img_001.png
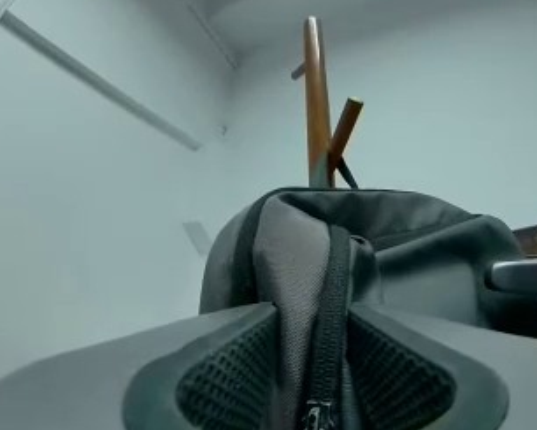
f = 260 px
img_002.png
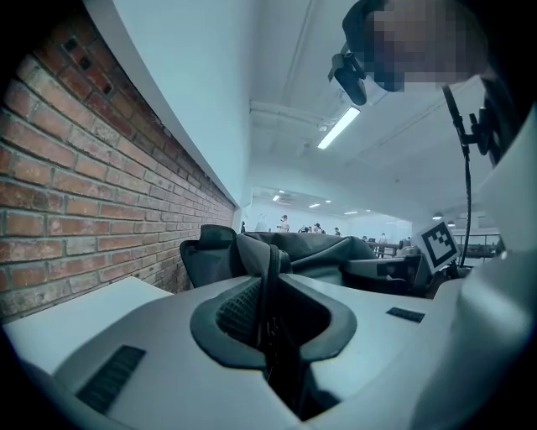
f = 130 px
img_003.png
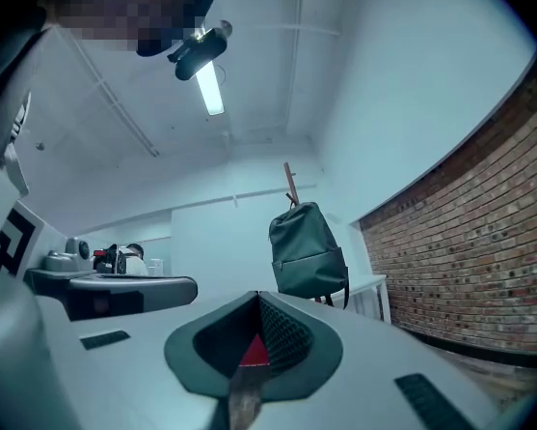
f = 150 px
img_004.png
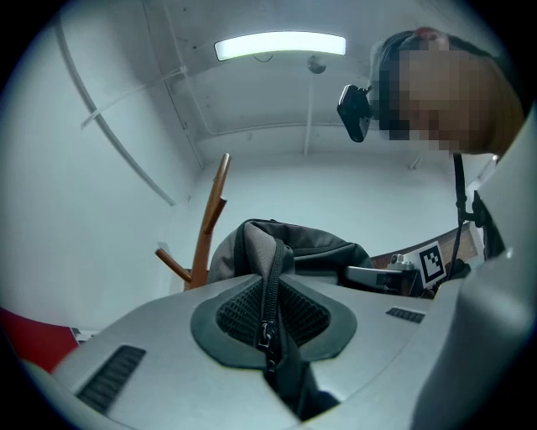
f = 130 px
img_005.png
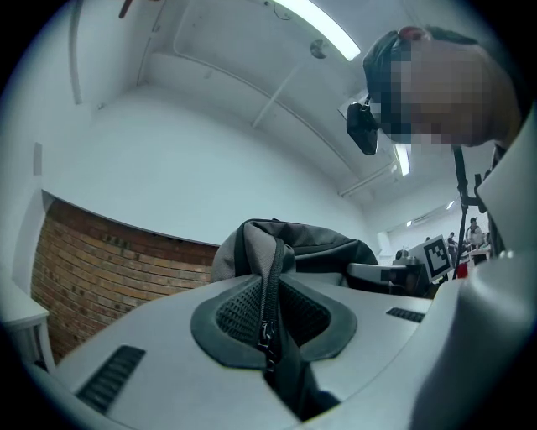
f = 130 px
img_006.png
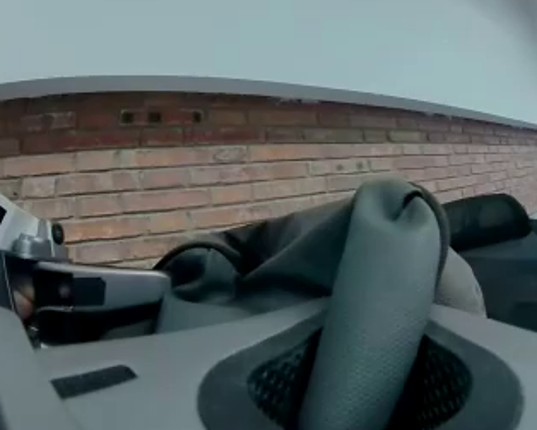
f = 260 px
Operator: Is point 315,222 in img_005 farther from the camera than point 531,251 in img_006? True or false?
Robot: true
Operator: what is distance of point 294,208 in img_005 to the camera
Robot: 140.3 cm
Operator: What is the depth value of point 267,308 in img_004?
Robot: 9.4 cm
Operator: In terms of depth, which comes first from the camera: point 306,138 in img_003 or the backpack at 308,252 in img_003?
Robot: the backpack at 308,252 in img_003
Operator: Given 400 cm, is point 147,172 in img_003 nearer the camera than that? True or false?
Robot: true
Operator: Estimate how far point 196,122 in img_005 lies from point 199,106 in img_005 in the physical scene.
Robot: 32.9 cm
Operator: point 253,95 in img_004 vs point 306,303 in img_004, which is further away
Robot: point 253,95 in img_004
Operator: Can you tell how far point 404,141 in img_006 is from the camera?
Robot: 90.1 cm
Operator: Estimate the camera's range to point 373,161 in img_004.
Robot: 153.4 cm
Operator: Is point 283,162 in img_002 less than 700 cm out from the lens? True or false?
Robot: true
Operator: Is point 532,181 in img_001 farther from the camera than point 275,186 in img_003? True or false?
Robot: false
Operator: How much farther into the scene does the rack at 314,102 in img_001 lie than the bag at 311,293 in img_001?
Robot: 20.7 cm
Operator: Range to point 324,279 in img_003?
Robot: 49.7 cm
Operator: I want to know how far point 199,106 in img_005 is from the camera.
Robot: 105.8 cm
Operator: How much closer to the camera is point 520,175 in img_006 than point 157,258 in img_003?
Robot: 130.2 cm
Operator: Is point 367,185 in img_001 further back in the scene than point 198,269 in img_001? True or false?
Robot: false
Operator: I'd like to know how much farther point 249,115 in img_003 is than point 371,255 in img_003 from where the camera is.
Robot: 26.6 cm
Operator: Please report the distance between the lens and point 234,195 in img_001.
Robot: 155.0 cm
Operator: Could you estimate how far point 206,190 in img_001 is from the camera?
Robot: 148.6 cm
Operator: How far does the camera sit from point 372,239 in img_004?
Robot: 107.9 cm
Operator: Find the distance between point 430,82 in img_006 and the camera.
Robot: 79.5 cm
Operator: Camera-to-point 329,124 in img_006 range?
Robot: 83.5 cm
